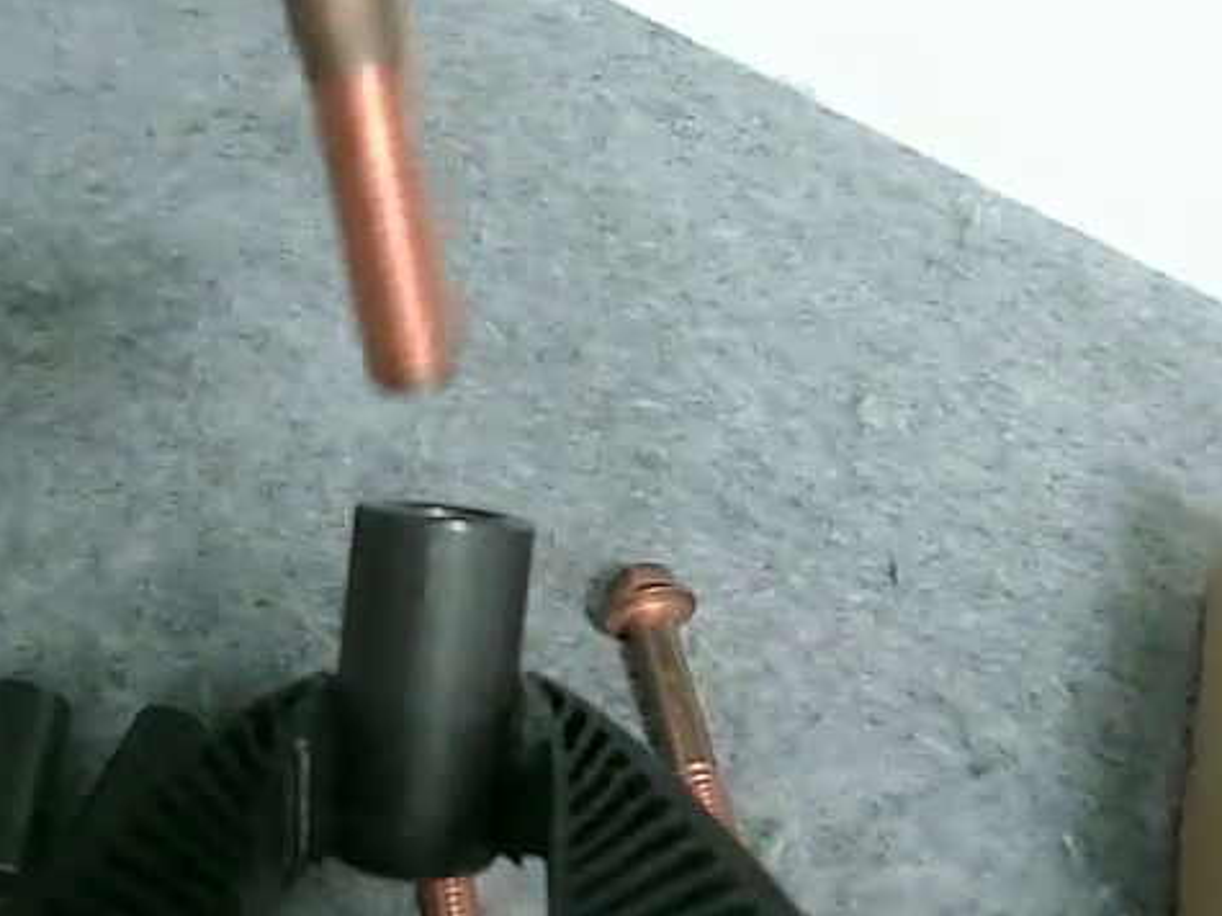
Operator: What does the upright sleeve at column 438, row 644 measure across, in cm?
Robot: 2.0 centimeters
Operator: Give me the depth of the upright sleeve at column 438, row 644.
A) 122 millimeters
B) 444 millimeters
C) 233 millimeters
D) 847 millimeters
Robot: A) 122 millimeters
